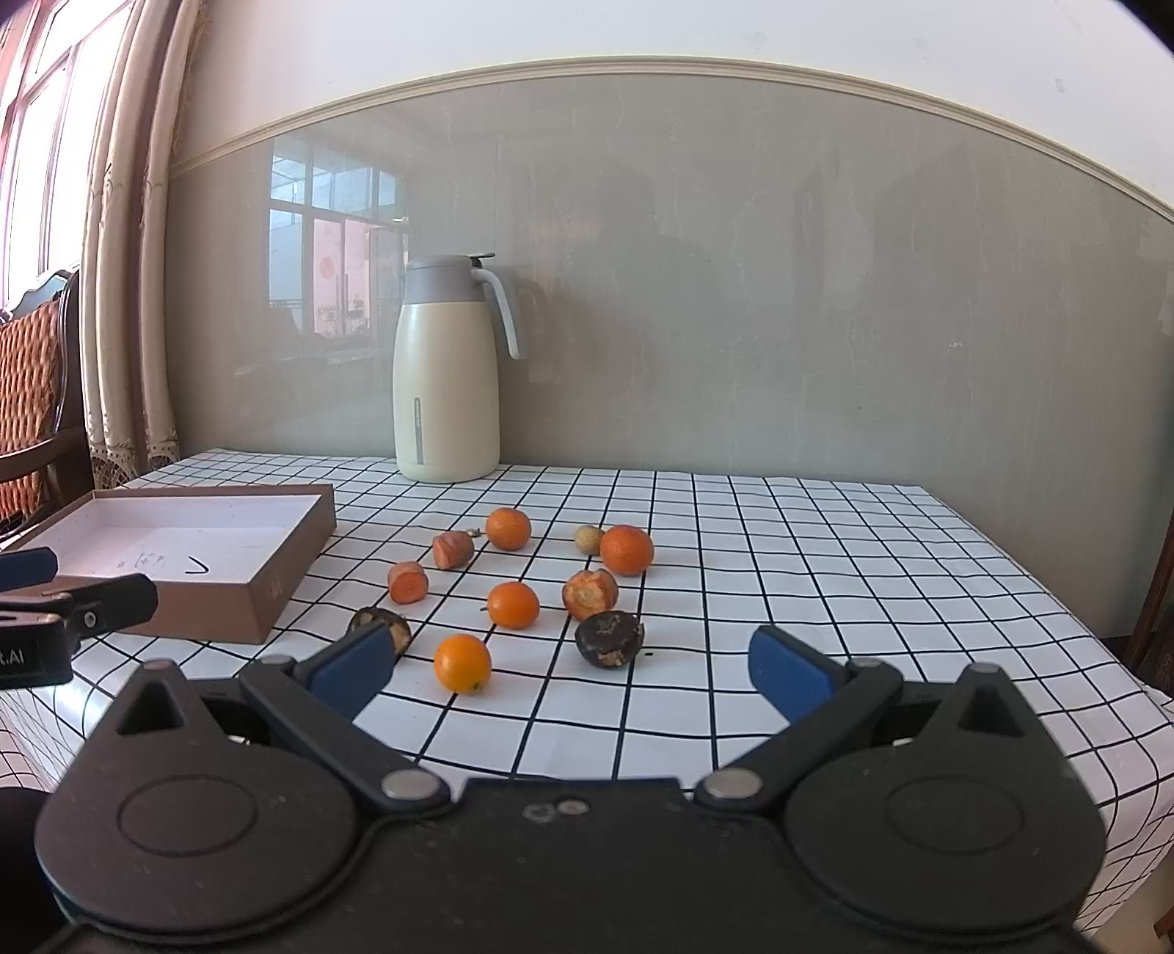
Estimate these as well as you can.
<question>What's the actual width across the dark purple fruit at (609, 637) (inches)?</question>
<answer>approx. 1.6 inches</answer>
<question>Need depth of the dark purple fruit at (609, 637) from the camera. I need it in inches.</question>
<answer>approx. 12.3 inches</answer>
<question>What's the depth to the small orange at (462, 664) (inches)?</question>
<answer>approx. 11.2 inches</answer>
